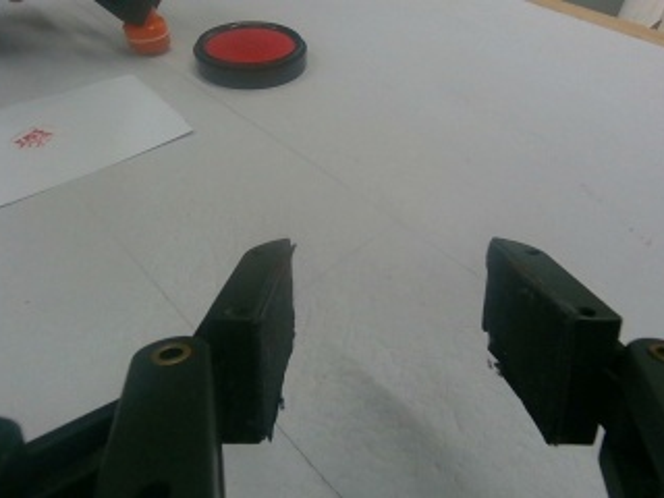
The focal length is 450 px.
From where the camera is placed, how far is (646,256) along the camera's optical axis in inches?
7.10

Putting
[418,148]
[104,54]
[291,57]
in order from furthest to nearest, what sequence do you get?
[104,54] → [291,57] → [418,148]

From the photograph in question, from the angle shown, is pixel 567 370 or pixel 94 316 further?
pixel 94 316

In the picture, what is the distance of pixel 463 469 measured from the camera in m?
0.12

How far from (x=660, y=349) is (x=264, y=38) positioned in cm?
28.3

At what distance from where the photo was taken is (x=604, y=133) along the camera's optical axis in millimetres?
243

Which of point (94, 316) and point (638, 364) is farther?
point (94, 316)

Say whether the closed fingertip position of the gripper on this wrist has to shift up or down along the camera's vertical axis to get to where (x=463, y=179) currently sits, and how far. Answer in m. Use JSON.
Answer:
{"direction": "up", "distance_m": 0.042}

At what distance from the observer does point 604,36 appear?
1.115 ft

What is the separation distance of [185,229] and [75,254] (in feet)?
0.14

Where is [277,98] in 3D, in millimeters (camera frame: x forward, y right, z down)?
(260, -31, -86)

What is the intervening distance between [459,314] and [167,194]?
134 mm

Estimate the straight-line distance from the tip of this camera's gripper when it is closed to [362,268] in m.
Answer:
0.06

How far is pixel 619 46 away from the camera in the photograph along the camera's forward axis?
32.6 centimetres

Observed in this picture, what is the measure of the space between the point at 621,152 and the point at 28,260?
0.919 feet

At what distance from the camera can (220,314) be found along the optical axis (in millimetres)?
74

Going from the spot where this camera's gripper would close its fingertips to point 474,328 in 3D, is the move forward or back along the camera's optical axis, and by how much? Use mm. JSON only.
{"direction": "forward", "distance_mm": 44}

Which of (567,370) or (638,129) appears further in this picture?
(638,129)

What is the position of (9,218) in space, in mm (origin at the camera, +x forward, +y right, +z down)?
(189, -132, -12)

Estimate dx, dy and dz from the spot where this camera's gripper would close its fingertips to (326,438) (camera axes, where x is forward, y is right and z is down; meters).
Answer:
(0.018, -0.015, 0.047)

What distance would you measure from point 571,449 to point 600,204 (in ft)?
0.40

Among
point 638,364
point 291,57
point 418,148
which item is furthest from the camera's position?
point 291,57

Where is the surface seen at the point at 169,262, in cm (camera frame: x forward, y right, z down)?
(17.5, -6.2, 0.5)

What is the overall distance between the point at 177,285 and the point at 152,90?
14.9 cm

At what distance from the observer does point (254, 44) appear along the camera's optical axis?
11.08 inches

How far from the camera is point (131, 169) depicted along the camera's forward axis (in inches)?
8.39

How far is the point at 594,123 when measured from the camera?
251mm
